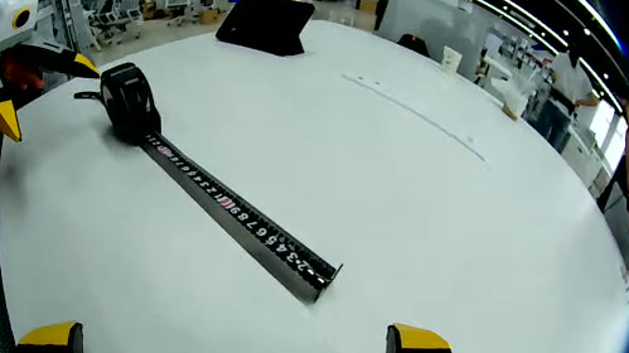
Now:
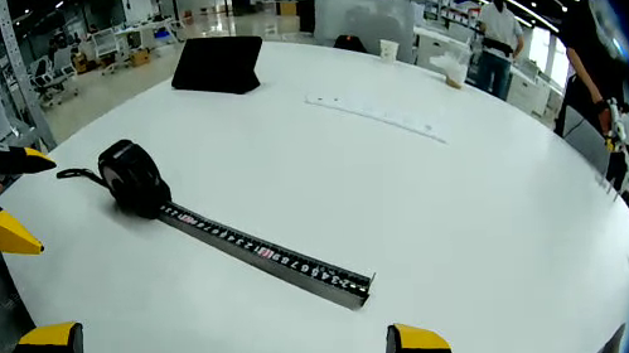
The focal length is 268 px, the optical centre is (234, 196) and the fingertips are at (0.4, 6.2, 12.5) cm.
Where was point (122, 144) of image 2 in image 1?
[125, 66]
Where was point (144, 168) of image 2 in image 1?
[135, 90]
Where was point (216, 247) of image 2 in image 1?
[179, 184]
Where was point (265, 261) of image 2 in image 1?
[221, 211]
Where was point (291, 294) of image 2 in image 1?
[237, 255]
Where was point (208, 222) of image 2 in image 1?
[183, 158]
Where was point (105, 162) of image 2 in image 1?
[104, 80]
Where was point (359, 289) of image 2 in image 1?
[317, 278]
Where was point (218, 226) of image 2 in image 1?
[191, 164]
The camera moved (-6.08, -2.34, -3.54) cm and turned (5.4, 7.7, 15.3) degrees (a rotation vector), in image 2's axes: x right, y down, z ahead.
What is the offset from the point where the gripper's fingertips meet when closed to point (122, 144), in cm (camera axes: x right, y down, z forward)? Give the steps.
In image 1: (125, 66)
Lens distortion: too large to triangulate
Depth by eye: about 28.6 cm
Right of the camera: about -12.9 cm
Down from the camera: about -6.0 cm
From the fingertips = (right, down, depth) - fingertips = (-12.9, -6.0, 28.6) - (0.4, 6.2, 12.5) = (-13.3, -12.2, 16.1) cm
Between the fingers? no
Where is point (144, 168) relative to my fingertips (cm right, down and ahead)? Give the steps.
In image 1: (135, 90)
Lens distortion: too large to triangulate
Depth by eye: about 28.4 cm
Right of the camera: about -10.0 cm
Down from the camera: about -3.1 cm
From the fingertips = (right, down, depth) - fingertips = (-10.0, -3.1, 28.4) - (0.4, 6.2, 12.5) = (-10.4, -9.3, 15.9) cm
Between the fingers? no
